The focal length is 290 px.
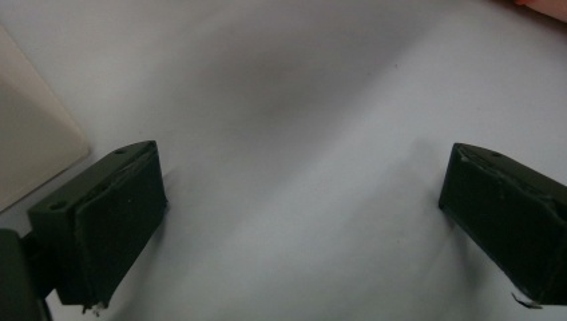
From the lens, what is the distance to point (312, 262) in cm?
9.1

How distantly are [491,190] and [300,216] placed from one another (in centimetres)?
5.3

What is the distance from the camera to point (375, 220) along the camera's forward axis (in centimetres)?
9.7

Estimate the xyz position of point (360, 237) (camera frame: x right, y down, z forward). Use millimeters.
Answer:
(25, 25, 94)

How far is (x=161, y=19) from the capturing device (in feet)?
0.425

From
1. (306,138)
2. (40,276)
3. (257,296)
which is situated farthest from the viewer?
(306,138)

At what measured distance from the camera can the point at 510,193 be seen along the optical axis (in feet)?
0.204

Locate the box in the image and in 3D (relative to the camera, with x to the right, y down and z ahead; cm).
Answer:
(27, 141), at (-7.2, -0.6, 8.0)

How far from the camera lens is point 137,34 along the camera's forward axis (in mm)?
126

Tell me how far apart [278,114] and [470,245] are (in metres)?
0.077

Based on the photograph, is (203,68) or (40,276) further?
(203,68)

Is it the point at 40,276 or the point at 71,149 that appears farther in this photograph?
the point at 71,149

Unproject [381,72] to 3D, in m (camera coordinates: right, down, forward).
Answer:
(0.041, -0.037, 0.122)

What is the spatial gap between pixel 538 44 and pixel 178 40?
0.529ft

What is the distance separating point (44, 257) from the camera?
0.054m

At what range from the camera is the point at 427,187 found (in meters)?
0.102

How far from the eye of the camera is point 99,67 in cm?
11.8

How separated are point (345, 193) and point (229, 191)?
0.131ft
